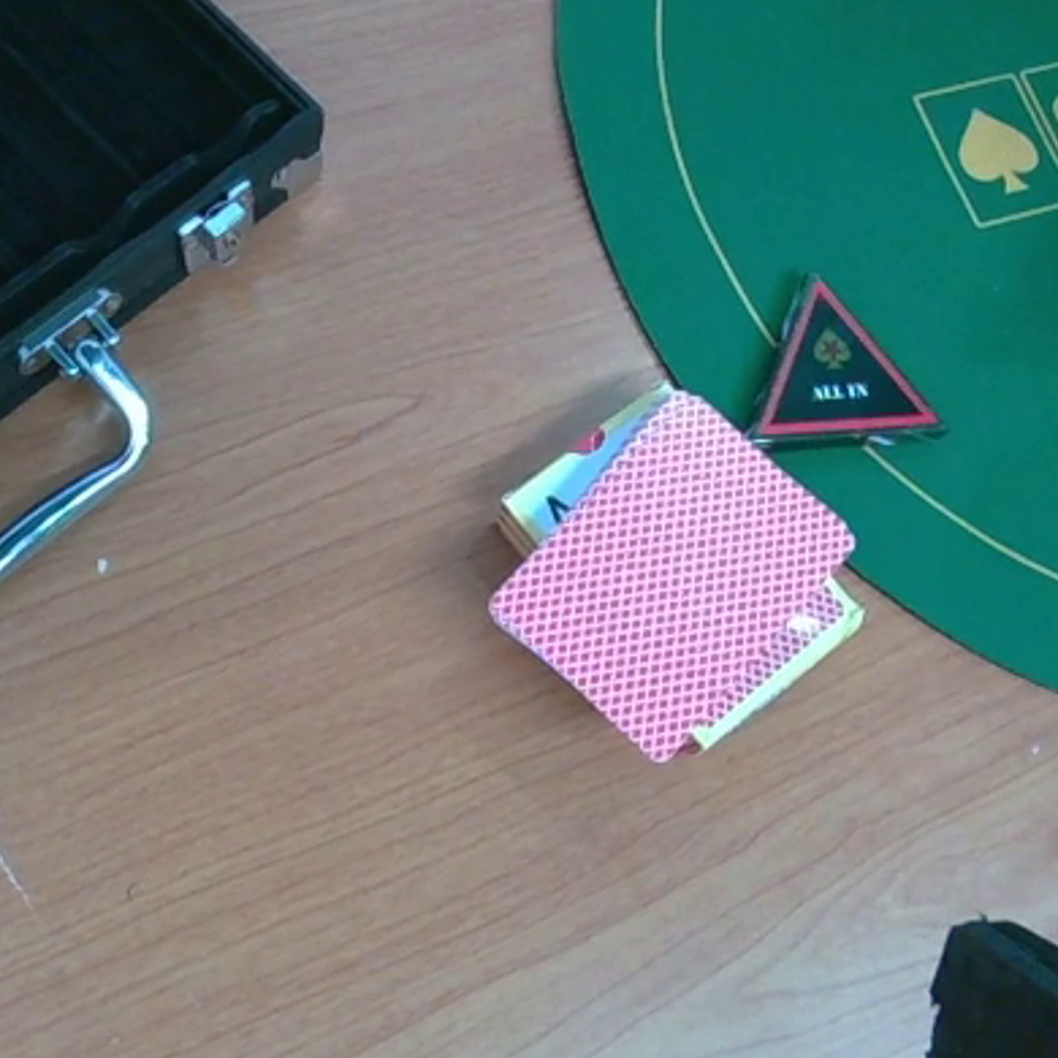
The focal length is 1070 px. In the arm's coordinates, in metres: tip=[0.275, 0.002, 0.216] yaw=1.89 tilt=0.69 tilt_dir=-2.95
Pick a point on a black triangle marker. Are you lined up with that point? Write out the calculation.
Black triangle marker: at (842, 381)
Spot straight below the gripper: (364, 917)
Error right in the picture ≈ 0.147 m
Error up in the picture ≈ 0.163 m
Picture right, in the arm's axes = (cos(yaw), sin(yaw)) = (cos(1.89), sin(1.89)) = (-0.314, 0.949)
Picture up, in the arm's axes = (-sin(yaw), cos(yaw)) = (-0.949, -0.314)
Move = error right × picture right + error up × picture up = 0.147 × (-0.314, 0.949) + 0.163 × (-0.949, -0.314) = (-0.201, 0.088) m
Goal = tip + move = (0.275, 0.002) + (-0.201, 0.088) = (0.074, 0.090) m
Length of the move = √((-0.201)² + 0.088²) = 0.219 m
Lined up (within 0.02 m)? 0.219 ≥ 0.02, so no
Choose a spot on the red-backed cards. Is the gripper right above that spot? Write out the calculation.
Red-backed cards: at (676, 571)
Spot straight below the gripper: (364, 917)
Error right in the picture ≈ 0.082 m
Error up in the picture ≈ 0.092 m
Picture right, in the arm's axes = (cos(yaw), sin(yaw)) = (cos(1.89), sin(1.89)) = (-0.314, 0.949)
Picture up, in the arm's axes = (-sin(yaw), cos(yaw)) = (-0.949, -0.314)
Move = error right × picture right + error up × picture up = 0.082 × (-0.314, 0.949) + 0.092 × (-0.949, -0.314) = (-0.113, 0.049) m
Goal = tip + move = (0.275, 0.002) + (-0.113, 0.049) = (0.162, 0.051) m
Length of the move = √((-0.113)² + 0.049²) = 0.123 m
Lined up (within 0.02 m)? 0.123 ≥ 0.02, so no
